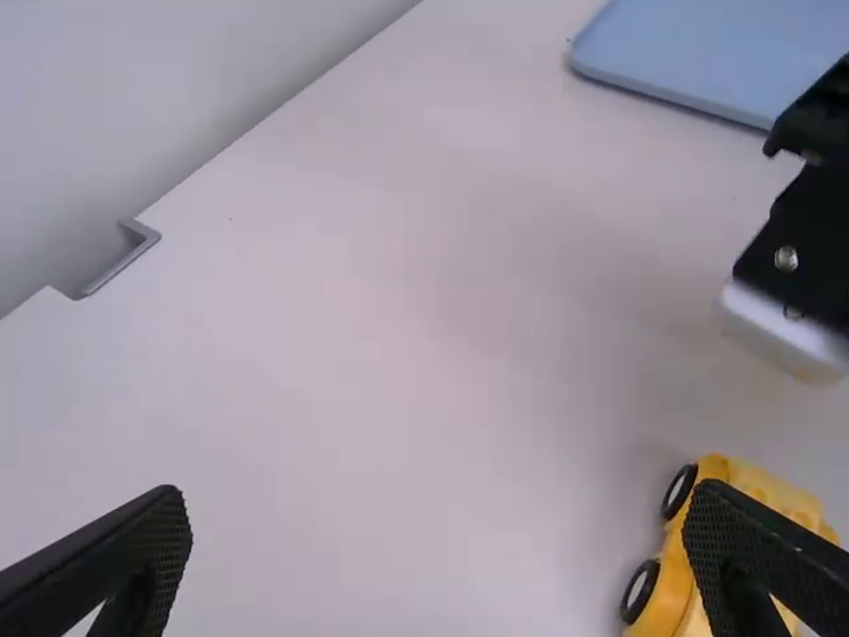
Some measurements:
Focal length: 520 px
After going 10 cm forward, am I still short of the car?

Nope.

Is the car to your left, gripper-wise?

Nope.

